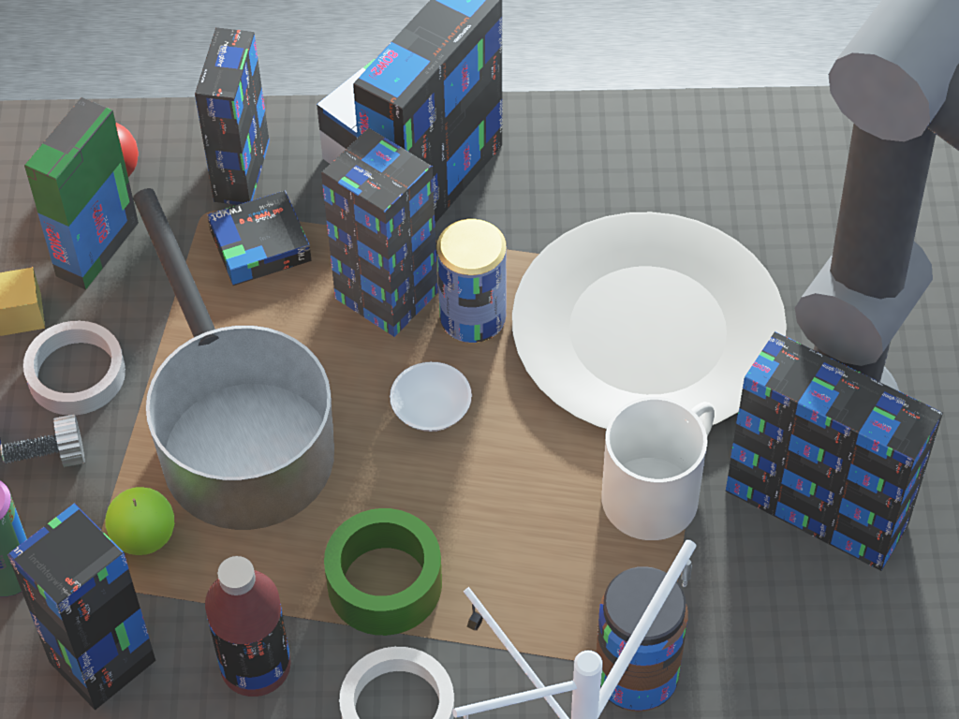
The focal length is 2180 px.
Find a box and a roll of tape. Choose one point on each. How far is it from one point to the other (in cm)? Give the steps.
Box: at (259, 238), depth ~ 219.6 cm
Roll of tape: at (381, 535), depth ~ 200.7 cm
Offset in the image plane ~ 31.4 cm
Depth offset = 219.6 - 200.7 = 18.9 cm
Total distance = sqrt(offset in the image plane**2 + depth offset**2) = sqrt(31.4**2 + 18.9**2) = 36.6 cm
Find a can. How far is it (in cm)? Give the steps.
Pixel: (472, 280)
Edge pixels: (438, 281), (505, 281)
Size in the image = 505 - 438 = 67 px
True size ~ 6.4 cm
Distance from the camera = focal length * true size / size in the image = 2180 * 6.4 / 67 = 208.2 cm
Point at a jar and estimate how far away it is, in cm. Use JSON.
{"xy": [656, 648], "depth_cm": 182.9}
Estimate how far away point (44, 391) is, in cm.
210.0
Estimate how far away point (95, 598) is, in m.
1.812
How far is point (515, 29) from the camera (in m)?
3.359
